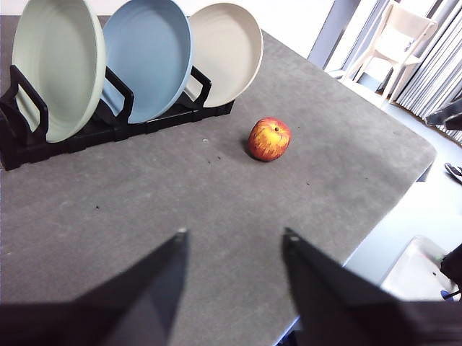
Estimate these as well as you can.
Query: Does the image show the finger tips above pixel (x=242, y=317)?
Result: Yes.
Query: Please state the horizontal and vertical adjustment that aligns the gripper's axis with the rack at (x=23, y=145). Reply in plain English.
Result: To line the gripper up with the rack at (x=23, y=145) in its own frame, it should move 273 mm to the left and 43 mm down.
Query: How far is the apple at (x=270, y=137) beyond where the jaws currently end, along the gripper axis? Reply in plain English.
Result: 425 mm along the approach axis.
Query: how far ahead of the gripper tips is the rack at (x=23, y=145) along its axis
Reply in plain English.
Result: The rack at (x=23, y=145): 294 mm.
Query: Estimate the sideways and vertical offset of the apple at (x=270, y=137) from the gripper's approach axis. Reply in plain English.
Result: Aligning the claw with the apple at (x=270, y=137) in the tool frame takes 57 mm to the right and 65 mm down.
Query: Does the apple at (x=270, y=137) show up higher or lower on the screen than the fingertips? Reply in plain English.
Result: In the 2D image, the apple at (x=270, y=137) appears higher than the fingertips.
